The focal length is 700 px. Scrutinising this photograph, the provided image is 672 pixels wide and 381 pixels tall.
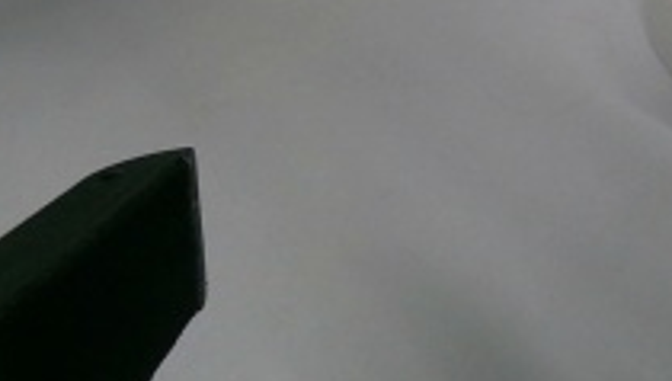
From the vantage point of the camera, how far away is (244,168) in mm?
224

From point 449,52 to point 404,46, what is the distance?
0.017 m

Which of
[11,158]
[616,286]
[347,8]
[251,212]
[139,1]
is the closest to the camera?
[616,286]

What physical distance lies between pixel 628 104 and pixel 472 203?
0.051 meters

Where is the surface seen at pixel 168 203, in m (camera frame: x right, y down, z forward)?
(-0.020, 0.001, 0.091)

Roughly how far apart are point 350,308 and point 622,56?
0.104 meters

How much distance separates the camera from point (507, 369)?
0.157 meters

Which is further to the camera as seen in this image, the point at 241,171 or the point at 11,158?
the point at 11,158

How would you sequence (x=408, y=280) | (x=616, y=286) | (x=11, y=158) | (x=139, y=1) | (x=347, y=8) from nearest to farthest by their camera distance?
(x=616, y=286), (x=408, y=280), (x=347, y=8), (x=11, y=158), (x=139, y=1)

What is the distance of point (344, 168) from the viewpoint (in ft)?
0.683

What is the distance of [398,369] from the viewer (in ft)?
0.553

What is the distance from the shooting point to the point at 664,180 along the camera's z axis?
0.537 feet

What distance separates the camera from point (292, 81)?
9.33 inches

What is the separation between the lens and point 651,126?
173 mm

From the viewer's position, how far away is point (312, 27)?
249 millimetres

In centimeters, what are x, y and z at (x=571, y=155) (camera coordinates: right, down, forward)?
(6.3, -0.9, 17.8)

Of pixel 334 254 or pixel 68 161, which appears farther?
pixel 68 161

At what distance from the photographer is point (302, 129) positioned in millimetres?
224

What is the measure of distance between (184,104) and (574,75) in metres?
0.135

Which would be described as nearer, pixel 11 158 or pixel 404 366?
pixel 404 366

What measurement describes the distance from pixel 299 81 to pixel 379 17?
3.6cm

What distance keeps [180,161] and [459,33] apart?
5.73 inches

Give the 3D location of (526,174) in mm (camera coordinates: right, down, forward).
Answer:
(51, -4, 181)
